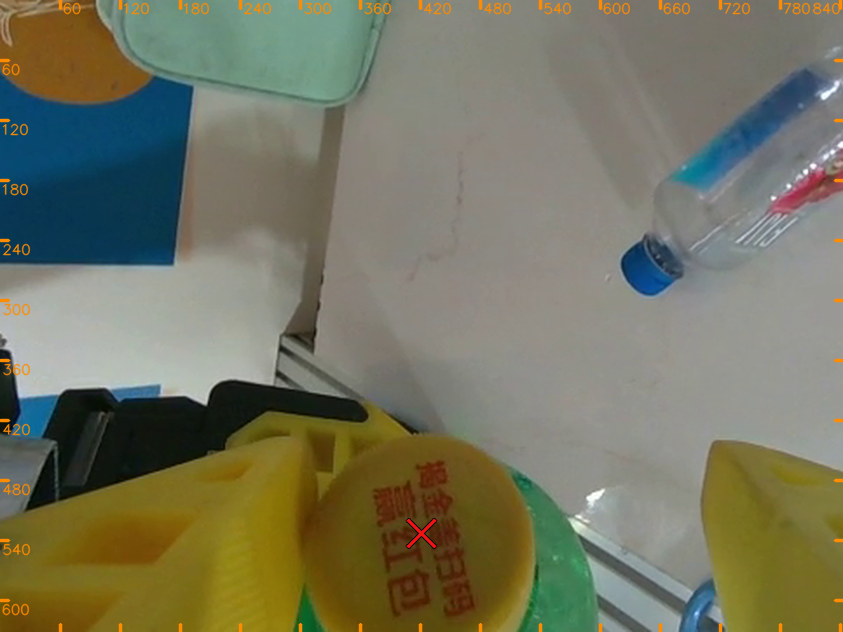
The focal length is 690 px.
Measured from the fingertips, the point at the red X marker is 0.015 m away.
